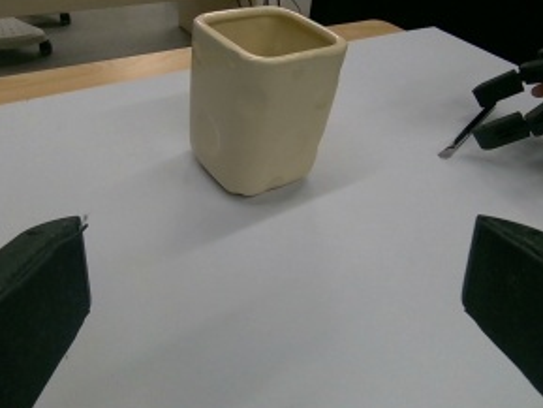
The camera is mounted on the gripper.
Could you work out the distance between the spot at column 303, row 275 and the spot at column 350, row 219 in inches? Leave out the unit.
2.7

What's the camera's distance to the spot at column 126, row 403 in inches? Leave out the unit.
7.3

Looking from the camera, how much further away is the spot at column 350, row 219 than the spot at column 303, row 275 in inches? Leave out the unit.
1.8

